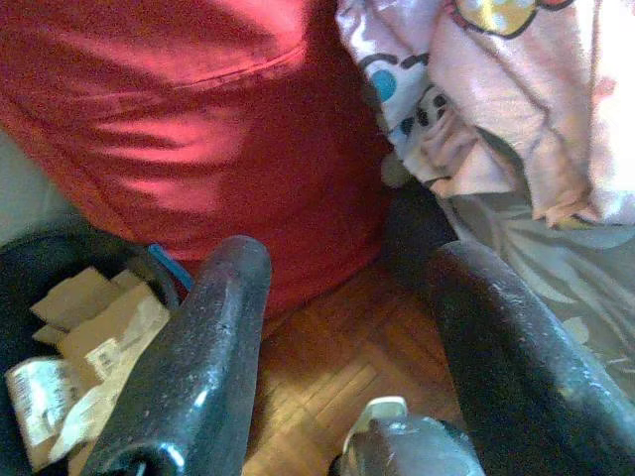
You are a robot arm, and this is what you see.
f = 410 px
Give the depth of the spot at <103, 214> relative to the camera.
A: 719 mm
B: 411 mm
B
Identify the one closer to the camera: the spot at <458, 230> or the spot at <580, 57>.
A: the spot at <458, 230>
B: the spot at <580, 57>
B
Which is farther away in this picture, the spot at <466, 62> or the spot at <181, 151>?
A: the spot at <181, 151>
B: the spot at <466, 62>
A
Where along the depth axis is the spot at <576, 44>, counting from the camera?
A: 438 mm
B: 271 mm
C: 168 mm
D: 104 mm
B
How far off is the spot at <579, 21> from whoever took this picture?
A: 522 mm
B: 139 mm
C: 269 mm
C
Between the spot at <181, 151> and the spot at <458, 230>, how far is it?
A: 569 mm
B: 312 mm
B
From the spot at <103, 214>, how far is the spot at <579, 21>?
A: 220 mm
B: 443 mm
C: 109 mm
B
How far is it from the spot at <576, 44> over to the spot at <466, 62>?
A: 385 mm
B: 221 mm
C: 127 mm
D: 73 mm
D
